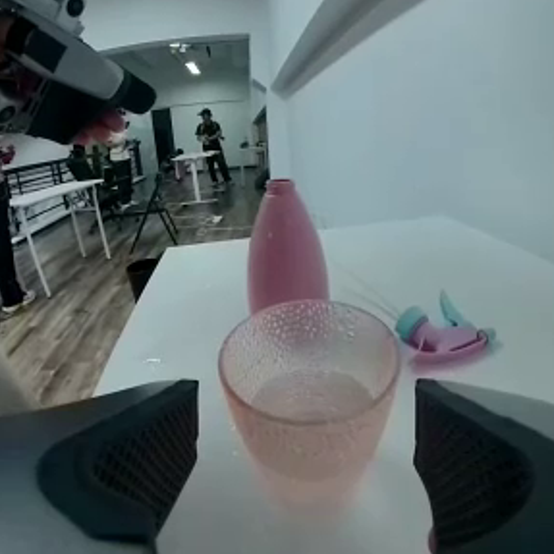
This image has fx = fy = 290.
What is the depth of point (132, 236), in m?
3.139
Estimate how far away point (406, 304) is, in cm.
32.4
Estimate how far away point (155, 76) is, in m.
4.406
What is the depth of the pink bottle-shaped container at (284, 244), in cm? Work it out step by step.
Real size ≈ 6.5 cm
Edge pixels: (249, 249), (319, 239)
Size in the image = sqrt((319 - 249)^2 + (249 - 239)^2) = 71 px
Distance from the camera = focal length * real size / size in the image = 290 * 6.5 / 71 = 26.5 cm
